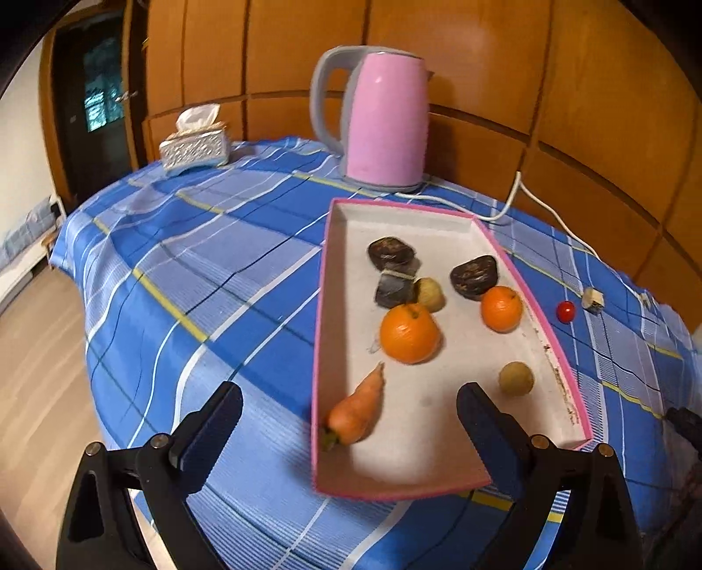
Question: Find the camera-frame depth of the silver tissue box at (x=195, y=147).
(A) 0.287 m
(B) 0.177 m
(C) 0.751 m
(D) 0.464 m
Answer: D

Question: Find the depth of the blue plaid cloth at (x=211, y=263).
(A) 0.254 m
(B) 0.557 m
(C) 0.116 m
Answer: A

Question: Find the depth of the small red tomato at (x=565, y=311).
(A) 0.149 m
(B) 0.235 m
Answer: B

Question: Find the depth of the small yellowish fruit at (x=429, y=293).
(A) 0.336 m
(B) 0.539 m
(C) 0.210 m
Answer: C

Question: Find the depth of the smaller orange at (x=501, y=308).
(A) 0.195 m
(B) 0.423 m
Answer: A

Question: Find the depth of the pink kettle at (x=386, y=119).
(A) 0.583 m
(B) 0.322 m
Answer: B

